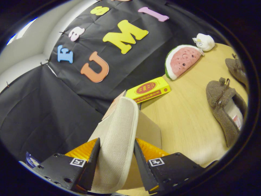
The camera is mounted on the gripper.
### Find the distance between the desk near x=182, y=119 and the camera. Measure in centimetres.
Estimated at 25.3 centimetres.

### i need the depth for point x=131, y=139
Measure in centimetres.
About 12.1 centimetres from the camera.

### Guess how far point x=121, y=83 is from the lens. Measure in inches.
Looks like 33.1 inches.

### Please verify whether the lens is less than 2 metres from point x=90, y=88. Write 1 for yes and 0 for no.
1

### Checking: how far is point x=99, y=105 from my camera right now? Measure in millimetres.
986 millimetres from the camera.

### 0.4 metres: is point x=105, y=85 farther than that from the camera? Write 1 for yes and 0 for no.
1

